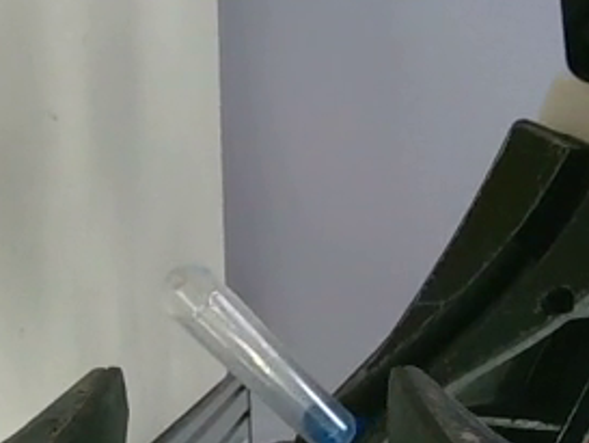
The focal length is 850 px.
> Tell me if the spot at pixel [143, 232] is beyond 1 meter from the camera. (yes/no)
No
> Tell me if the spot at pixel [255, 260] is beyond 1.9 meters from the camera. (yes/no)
No
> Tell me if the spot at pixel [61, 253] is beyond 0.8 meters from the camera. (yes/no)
No
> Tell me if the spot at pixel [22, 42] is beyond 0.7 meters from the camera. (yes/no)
No
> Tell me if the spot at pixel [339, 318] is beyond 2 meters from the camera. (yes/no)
No
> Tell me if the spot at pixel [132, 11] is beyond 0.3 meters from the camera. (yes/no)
Yes
